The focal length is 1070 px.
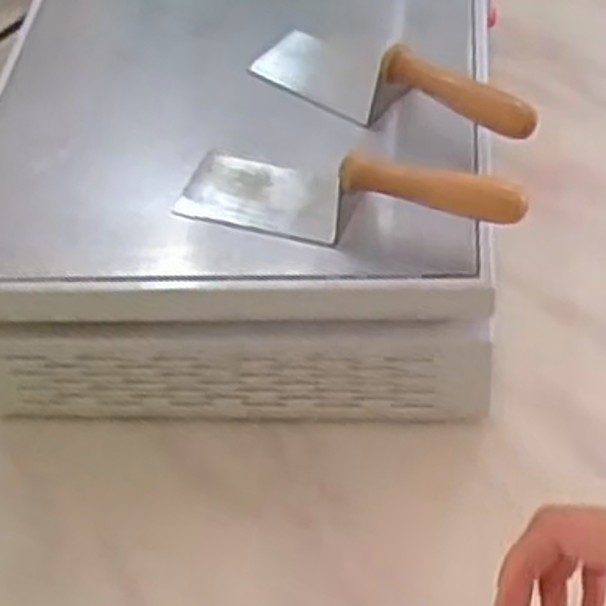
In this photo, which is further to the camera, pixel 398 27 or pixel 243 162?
pixel 398 27

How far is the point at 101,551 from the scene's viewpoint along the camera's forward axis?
64.0cm

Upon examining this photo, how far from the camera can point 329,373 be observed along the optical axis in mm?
618

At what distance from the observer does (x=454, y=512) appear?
63.3 cm

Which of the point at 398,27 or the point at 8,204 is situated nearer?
the point at 8,204

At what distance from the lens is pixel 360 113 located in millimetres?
634

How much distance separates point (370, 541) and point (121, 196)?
0.244m

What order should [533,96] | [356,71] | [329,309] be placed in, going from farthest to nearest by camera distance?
[533,96] → [356,71] → [329,309]

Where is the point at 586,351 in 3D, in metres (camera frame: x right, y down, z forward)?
(0.184, 0.032, 0.687)

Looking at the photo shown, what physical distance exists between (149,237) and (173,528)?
6.68 inches

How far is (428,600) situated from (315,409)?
12.8cm

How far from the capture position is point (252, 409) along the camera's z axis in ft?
2.151

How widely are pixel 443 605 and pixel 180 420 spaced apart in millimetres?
193

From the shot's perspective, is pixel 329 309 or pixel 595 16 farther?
pixel 595 16

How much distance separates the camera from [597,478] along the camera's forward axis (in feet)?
2.095

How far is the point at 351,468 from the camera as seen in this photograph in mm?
651

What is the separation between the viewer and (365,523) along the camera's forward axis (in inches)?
24.89

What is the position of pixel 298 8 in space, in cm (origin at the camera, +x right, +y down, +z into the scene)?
(-0.3, -19.2, 69.3)

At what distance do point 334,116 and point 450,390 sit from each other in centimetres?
17.6

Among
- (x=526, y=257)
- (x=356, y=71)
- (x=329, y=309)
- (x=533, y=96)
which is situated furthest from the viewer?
(x=533, y=96)

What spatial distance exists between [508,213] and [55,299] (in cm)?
24.2

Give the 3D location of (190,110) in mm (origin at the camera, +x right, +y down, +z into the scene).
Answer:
(-69, -119, 662)

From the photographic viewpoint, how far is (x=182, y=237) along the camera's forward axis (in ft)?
1.959
